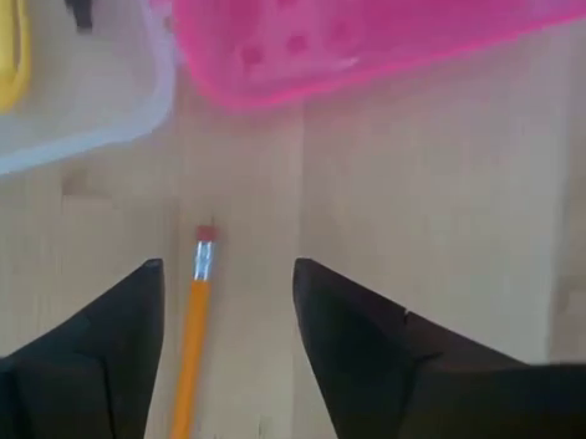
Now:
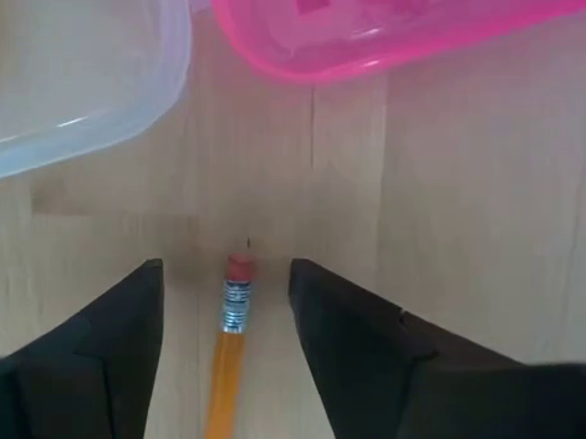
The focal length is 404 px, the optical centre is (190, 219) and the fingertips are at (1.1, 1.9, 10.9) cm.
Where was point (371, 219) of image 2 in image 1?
[295, 204]
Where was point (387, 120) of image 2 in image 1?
[304, 137]
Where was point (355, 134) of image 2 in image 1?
[283, 147]
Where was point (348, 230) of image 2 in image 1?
[279, 211]
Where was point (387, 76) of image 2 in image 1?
[304, 108]
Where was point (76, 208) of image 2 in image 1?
[94, 191]
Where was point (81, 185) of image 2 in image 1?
[99, 176]
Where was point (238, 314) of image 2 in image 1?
[204, 265]
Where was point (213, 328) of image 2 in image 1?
[187, 277]
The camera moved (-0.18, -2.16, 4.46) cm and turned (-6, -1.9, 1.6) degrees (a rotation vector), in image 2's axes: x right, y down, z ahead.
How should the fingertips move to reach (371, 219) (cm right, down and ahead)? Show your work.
Match in image 1: (295, 204)
Lens distortion: small
With the camera's turn undone = (295, 204) rotated by (6, 1.9, -1.6) degrees = (309, 158)
Disparity in x = 309 - 371 = -62 px
Pixels from centre = 309 - 190 = 119 px
Depth = (focal length · move right - pixels from centre · move ahead) / disparity = (404 · (-0.18) - 119 · 4.46) / (-62) = (-72.72 - 530.74) / (-62) = -603.46 / (-62) = 9.7 cm
Right of the camera = (x - centre x) · depth / focal length = (371 - 190) · 9.7 / 404 = 4.3 cm
Down from the camera = (y - centre y) · depth / focal length = (219 - 219) · 9.7 / 404 = 0.0 cm
Offset = (right, down, depth) - fingertips = (4.3, 0.0, 9.7) - (1.1, 1.9, 10.9) = (3.2, -1.9, -1.2) cm
Is that point where the fingertips would close? no
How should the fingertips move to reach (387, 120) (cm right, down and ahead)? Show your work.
Match in image 1: (304, 137)
Lens distortion: small
With the camera's turn undone = (304, 137) rotated by (6, 1.9, -1.6) degrees = (319, 87)
Disparity in x = 319 - 387 = -68 px
Pixels from centre = 319 - 190 = 129 px
Depth = (focal length · move right - pixels from centre · move ahead) / disparity = (404 · (-0.18) - 129 · 4.46) / (-68) = (-72.72 - 575.34) / (-68) = -648.06 / (-68) = 9.5 cm
Right of the camera = (x - centre x) · depth / focal length = (387 - 190) · 9.5 / 404 = 4.6 cm
Down from the camera = (y - centre y) · depth / focal length = (120 - 219) · 9.5 / 404 = -2.3 cm
Offset = (right, down, depth) - fingertips = (4.6, -2.3, 9.5) - (1.1, 1.9, 10.9) = (3.5, -4.2, -1.4) cm
Is that point where the fingertips would close? no
